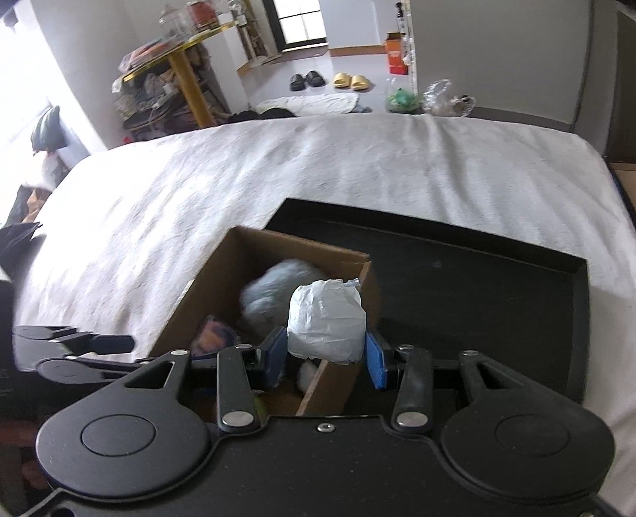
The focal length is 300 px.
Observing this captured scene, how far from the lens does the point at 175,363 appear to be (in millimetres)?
79

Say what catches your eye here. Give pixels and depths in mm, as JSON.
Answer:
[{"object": "cluttered yellow-legged table", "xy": [183, 78], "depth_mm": 926}, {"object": "tray", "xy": [477, 278], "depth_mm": 301}, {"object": "cardboard box", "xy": [238, 254], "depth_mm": 302}]

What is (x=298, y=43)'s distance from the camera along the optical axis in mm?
2504

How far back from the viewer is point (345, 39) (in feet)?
6.597

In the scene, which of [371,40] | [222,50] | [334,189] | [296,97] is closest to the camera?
[334,189]

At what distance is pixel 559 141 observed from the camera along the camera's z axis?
40.7cm

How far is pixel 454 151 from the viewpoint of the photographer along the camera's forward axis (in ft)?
1.473

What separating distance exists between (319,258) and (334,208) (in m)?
0.131

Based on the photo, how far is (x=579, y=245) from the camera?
0.953 feet

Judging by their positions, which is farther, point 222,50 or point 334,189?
point 222,50

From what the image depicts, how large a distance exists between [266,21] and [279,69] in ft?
2.594

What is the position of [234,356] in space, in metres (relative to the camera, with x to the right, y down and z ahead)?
(-0.029, 0.030, 0.088)

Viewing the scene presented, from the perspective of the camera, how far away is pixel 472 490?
3.5 cm

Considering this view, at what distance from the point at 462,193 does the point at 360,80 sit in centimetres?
158.7

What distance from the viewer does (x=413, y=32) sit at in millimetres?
979

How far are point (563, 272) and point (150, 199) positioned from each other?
76.3cm

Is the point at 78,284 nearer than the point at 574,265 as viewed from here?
No

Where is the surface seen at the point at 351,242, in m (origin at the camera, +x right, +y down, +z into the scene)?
(0.030, -0.026, 0.369)
